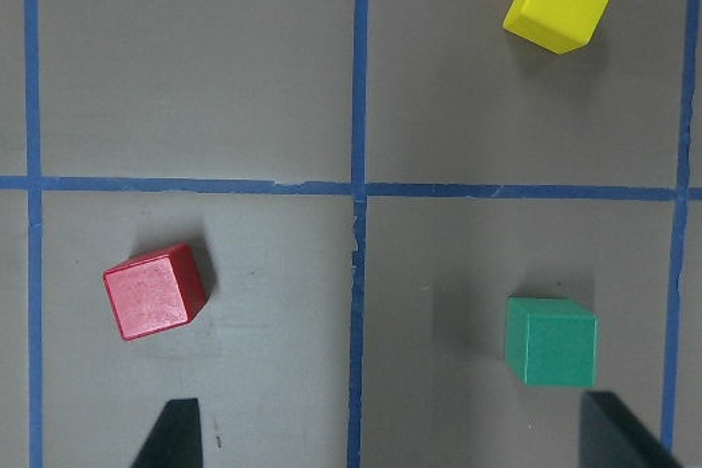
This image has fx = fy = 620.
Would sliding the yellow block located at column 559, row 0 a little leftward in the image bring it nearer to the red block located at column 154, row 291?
yes
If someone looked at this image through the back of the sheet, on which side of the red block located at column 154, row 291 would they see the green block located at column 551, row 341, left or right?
left
